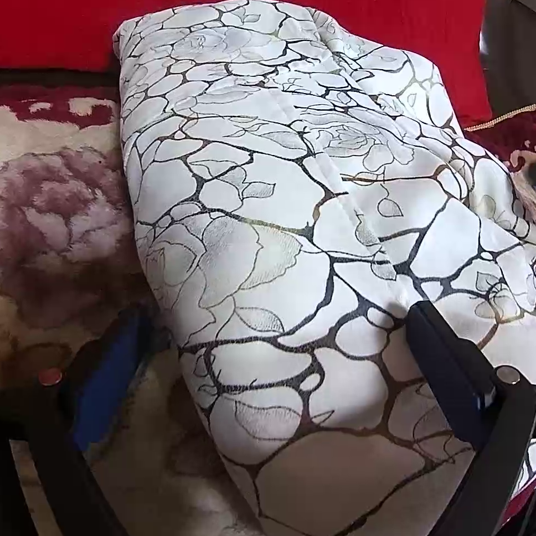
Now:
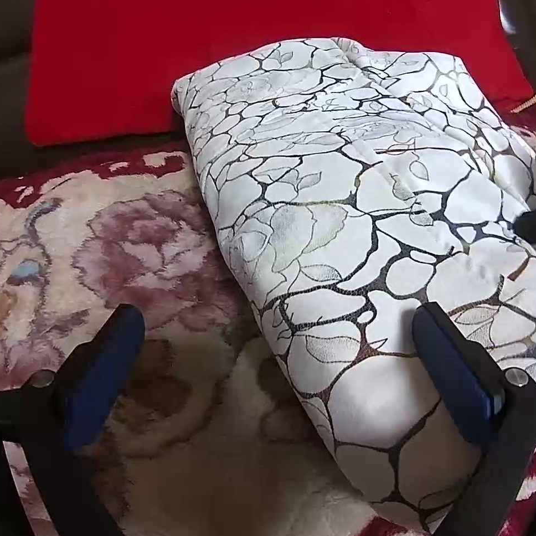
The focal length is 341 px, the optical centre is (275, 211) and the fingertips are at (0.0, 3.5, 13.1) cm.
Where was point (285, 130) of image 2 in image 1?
[235, 108]
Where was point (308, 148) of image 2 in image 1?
[262, 144]
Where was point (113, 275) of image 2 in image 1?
[11, 250]
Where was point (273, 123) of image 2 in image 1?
[222, 94]
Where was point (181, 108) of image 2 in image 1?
[120, 54]
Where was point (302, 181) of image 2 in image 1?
[249, 187]
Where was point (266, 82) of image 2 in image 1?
[221, 41]
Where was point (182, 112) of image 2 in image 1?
[120, 59]
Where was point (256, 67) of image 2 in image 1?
[213, 17]
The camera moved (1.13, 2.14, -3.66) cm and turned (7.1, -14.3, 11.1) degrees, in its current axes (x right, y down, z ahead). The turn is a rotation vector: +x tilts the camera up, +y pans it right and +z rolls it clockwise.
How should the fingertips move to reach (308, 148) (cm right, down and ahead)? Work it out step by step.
Match in image 1: (262, 144)
Lens distortion: small
With the camera's turn undone = (262, 144) rotated by (-7.1, 14.3, -11.1) degrees = (339, 182)
Disparity in y = 182 - 148 = 34 px
Pixels from centre = 182 - 211 = -29 px
Depth = (focal length * move down - pixels from centre * move ahead) / disparity = (341 * 2.14 - (-29) * (-3.66)) / 34 = (729.74 - 106.14) / 34 = 623.6 / 34 = 18.3 cm
Right of the camera = (x - centre x) * depth / focal length = (308 - 275) * 18.3 / 341 = 1.8 cm
Down from the camera = (y - centre y) * depth / focal length = (148 - 211) * 18.3 / 341 = -3.4 cm
From the fingertips = (right, down, depth) - fingertips = (1.8, -3.4, 18.3) - (0.0, 3.5, 13.1) = (1.8, -6.9, 5.2) cm
Between the fingers? no
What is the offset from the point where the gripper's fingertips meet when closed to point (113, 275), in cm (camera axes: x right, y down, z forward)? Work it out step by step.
Match in image 1: (11, 250)
Lens distortion: too large to triangulate
Depth by eye ≈ 19.9 cm
Right of the camera ≈ -10.4 cm
Down from the camera ≈ 4.1 cm
From the fingertips = (right, down, depth) - fingertips = (-10.4, 4.1, 19.9) - (0.0, 3.5, 13.1) = (-10.4, 0.6, 6.8) cm
Between the fingers? no
